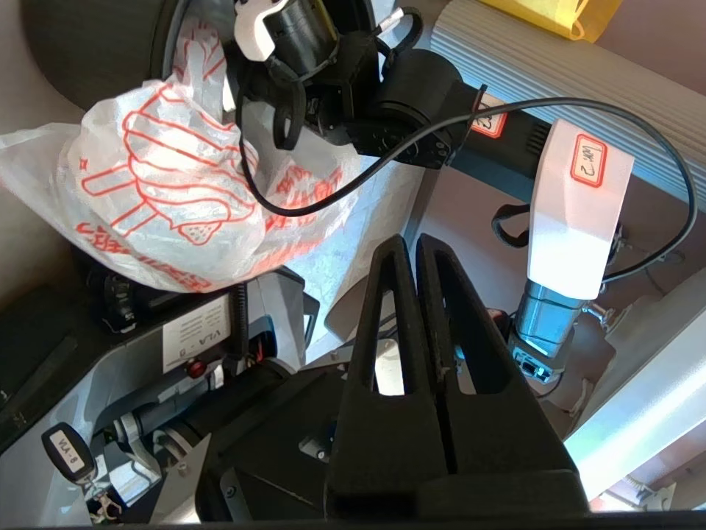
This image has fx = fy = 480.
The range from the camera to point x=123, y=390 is 21.5in.
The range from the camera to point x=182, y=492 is 17.4in.
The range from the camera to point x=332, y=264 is 51.8in.
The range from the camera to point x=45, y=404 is 19.4in.
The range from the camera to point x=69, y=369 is 19.6in.
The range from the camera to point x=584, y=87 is 27.8in.
